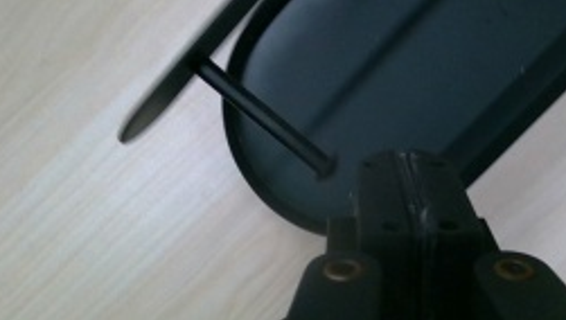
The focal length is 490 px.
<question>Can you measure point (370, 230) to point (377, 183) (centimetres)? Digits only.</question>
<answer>2.4</answer>
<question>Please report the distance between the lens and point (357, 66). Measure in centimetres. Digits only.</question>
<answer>28.9</answer>
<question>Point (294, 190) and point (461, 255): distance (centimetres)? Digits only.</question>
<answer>22.3</answer>
